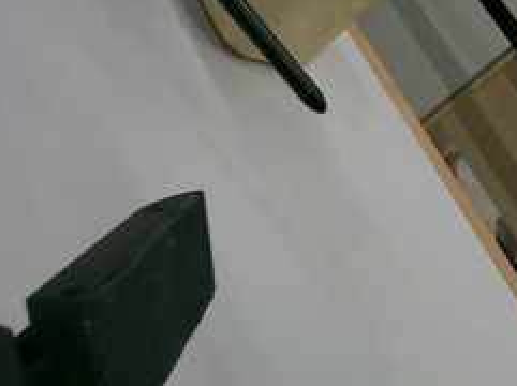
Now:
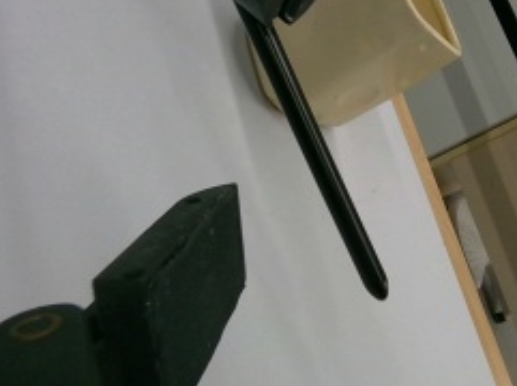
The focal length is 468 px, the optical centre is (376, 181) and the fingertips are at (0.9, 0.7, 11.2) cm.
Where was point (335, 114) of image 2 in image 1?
[299, 50]
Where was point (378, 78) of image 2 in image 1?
[329, 2]
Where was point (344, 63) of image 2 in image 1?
out of view
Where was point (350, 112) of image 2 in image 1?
[313, 46]
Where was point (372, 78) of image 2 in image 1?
[322, 3]
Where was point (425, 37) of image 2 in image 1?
out of view
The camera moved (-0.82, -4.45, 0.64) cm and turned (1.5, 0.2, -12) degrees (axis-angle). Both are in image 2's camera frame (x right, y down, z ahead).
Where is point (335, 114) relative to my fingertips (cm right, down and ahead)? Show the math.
In image 1: (299, 50)
Lens distortion: small
Without the rotation = (299, 50) rotated by (-1.5, -0.2, 12) degrees = (325, 50)
Disparity in y = 50 - 114 = -64 px
Pixels from centre = 50 - 181 = -131 px
Depth = (focal length × move down - pixels from centre × move ahead) / disparity = (468 × (-4.45) - (-131) × 0.64) / (-64) = (-2082.6 - (-83.84)) / (-64) = -1998.76 / (-64) = 31.2 cm
Right of the camera = (x - centre x) × depth / focal length = (335 - 376) × 31.2 / 468 = -2.7 cm
Down from the camera = (y - centre y) × depth / focal length = (114 - 181) × 31.2 / 468 = -4.5 cm
Offset = (right, down, depth) - fingertips = (-2.7, -4.5, 31.2) - (0.9, 0.7, 11.2) = (-3.6, -5.2, 20.0) cm
Would the fingertips close on that exact spot? no
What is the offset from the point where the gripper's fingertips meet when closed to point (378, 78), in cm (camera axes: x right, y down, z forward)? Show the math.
In image 1: (329, 2)
Lens distortion: small
Without the rotation = (329, 2) rotated by (-1.5, -0.2, 12) degrees = (364, 10)
Disparity in y = 10 - 78 = -68 px
Pixels from centre = 10 - 181 = -171 px
Depth = (focal length × move down - pixels from centre × move ahead) / disparity = (468 × (-4.45) - (-171) × 0.64) / (-68) = (-2082.6 - (-109.44)) / (-68) = -1973.16 / (-68) = 29.0 cm
Right of the camera = (x - centre x) × depth / focal length = (378 - 376) × 29.0 / 468 = 0.1 cm
Down from the camera = (y - centre y) × depth / focal length = (78 - 181) × 29.0 / 468 = -6.4 cm
Offset = (right, down, depth) - fingertips = (0.1, -6.4, 29.0) - (0.9, 0.7, 11.2) = (-0.8, -7.1, 17.8) cm
Would the fingertips close on that exact spot? no
